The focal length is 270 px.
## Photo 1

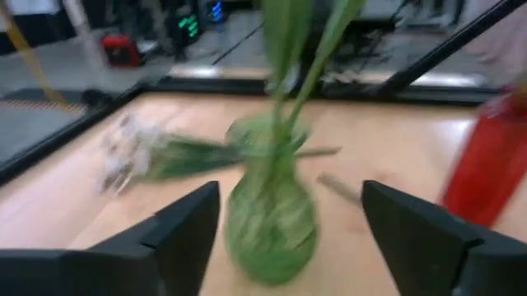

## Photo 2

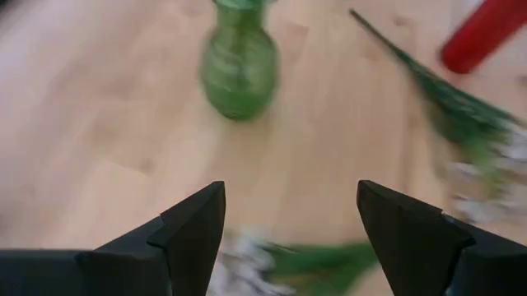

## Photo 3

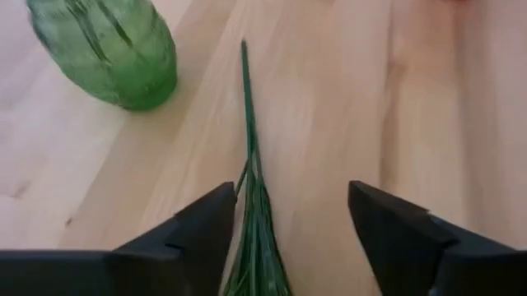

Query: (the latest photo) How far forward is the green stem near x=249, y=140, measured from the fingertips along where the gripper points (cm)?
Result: 8.7 cm.
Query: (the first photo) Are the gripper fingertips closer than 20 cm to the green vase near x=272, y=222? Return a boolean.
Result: True
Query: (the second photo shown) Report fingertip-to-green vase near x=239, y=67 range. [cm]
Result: 14.0 cm.
